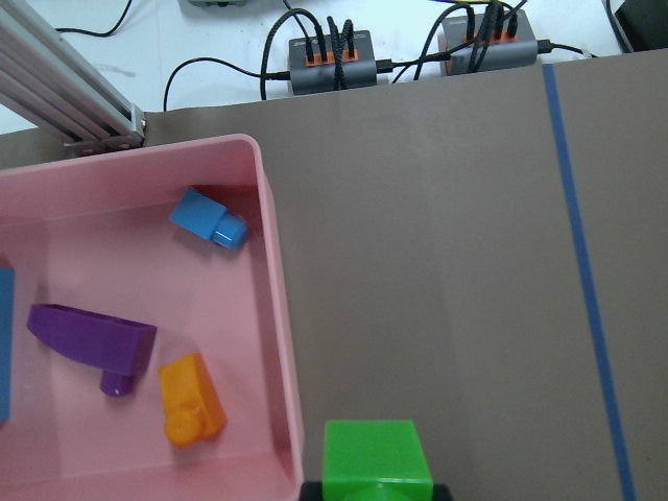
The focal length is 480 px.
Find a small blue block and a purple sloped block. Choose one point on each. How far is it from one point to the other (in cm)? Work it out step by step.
Small blue block: pixel (5, 273), depth ≈ 42.1 cm
Purple sloped block: pixel (115, 344), depth ≈ 38.1 cm
Difference in the image plane ≈ 12.7 cm
Depth difference = 42.1 − 38.1 = 4.0 cm
Straight-line distance = √(difference in the image plane² + depth difference²) = √(12.7² + 4.0²) = 13.3 cm
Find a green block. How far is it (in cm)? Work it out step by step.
Location: (374, 458)
Edge pixels: (325, 460), (425, 460)
Apparent size = 425 − 325 = 100 px
True size ≈ 3.1 cm
Depth = focal length × true size / apparent size = 480 × 3.1 / 100 = 14.9 cm
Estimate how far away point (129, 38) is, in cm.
58.1
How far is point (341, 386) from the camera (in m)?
0.403
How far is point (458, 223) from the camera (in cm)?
42.0
